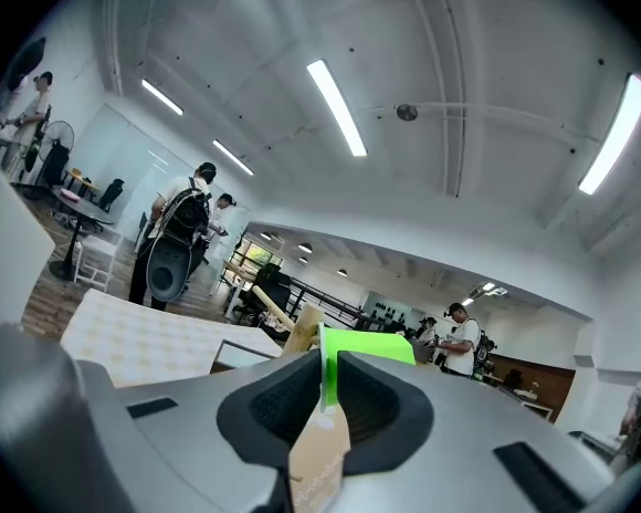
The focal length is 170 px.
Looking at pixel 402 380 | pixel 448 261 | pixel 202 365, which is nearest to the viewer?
pixel 402 380

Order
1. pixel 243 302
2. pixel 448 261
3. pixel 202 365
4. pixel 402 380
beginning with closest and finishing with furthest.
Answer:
pixel 402 380, pixel 202 365, pixel 448 261, pixel 243 302

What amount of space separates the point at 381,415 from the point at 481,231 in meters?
3.407

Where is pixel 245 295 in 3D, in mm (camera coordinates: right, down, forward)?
(-1306, 671, 2744)

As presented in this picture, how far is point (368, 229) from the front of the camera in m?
3.272

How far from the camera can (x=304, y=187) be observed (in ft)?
15.476

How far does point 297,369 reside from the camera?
0.252 feet

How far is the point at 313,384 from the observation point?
0.286 ft

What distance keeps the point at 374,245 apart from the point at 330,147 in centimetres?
233.7

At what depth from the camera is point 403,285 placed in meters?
4.490

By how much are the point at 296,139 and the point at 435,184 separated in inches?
125.62

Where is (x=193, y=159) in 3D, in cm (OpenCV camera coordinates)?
(-378.8, -294.5, 403.4)

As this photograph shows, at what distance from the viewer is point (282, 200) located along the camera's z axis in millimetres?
5102

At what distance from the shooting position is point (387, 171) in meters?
3.176

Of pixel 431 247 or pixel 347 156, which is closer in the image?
pixel 431 247

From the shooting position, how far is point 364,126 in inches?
99.69

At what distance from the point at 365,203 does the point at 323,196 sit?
1.223m

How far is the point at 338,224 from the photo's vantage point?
3.686 meters

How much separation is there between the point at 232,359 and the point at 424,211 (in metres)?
3.421

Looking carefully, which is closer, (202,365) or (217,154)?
(202,365)

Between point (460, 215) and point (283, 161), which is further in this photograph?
point (283, 161)

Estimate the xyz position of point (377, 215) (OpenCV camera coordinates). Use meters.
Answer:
(1.151, -0.854, 3.264)

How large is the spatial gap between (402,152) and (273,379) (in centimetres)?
350.9
